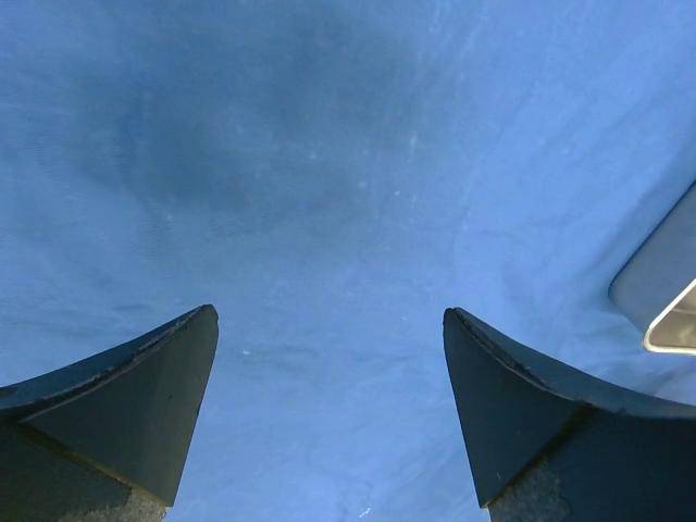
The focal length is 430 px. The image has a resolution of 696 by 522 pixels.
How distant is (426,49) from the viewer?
0.552 feet

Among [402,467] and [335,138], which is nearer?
[335,138]

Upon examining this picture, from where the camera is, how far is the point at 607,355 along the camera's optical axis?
36.9 centimetres

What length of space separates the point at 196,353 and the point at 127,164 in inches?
3.29

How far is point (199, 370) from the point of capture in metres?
0.131

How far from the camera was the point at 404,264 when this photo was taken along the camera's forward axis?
0.235 meters

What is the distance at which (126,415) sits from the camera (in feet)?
0.288

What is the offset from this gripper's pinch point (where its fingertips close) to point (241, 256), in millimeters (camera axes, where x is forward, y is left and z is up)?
(53, 43, 20)

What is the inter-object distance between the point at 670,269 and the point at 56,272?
33.8 cm

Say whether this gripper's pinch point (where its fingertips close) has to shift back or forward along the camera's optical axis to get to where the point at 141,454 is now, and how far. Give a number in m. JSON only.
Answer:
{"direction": "back", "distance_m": 0.055}

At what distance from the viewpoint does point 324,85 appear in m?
0.166

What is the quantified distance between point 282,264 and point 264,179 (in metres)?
0.047

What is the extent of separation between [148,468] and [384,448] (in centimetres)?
29.4

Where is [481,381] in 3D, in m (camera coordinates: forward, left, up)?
(0.108, -0.035, -0.030)

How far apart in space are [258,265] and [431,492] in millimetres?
364

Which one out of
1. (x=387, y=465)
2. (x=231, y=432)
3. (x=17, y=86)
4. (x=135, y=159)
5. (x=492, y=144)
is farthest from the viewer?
(x=387, y=465)

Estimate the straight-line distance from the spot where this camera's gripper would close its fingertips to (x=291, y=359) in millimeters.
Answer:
117

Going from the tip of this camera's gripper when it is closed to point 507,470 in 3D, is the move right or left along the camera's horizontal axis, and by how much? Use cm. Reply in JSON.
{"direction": "right", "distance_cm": 4.0}

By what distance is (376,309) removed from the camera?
250 millimetres

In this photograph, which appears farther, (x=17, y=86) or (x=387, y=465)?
(x=387, y=465)

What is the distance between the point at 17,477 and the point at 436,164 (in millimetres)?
186

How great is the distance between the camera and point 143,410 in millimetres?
95

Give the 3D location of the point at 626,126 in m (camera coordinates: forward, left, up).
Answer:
(0.220, -0.149, 0.071)

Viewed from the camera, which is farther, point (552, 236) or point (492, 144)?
point (552, 236)

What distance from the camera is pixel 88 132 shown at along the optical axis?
153mm

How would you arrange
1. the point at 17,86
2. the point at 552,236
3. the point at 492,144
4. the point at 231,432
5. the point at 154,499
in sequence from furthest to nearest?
the point at 231,432
the point at 552,236
the point at 492,144
the point at 17,86
the point at 154,499

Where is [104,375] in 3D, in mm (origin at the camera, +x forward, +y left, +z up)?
(84, 47, -23)
